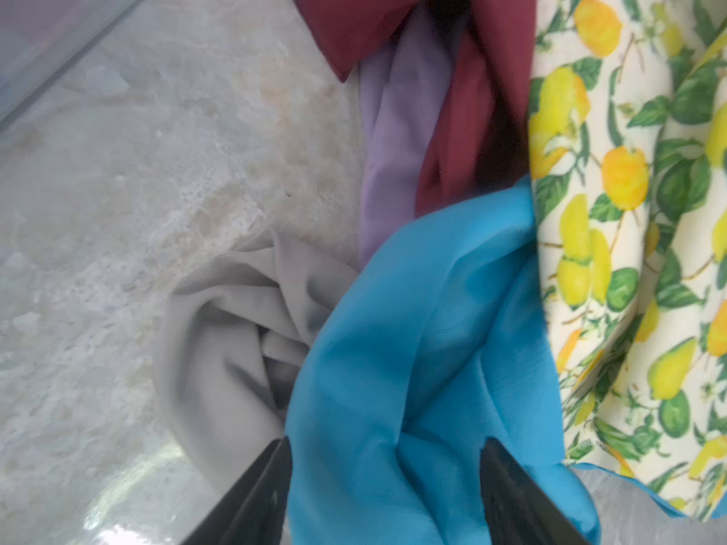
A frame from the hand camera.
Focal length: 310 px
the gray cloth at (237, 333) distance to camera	13.7 centimetres
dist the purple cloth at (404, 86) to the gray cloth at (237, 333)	14.2 centimetres
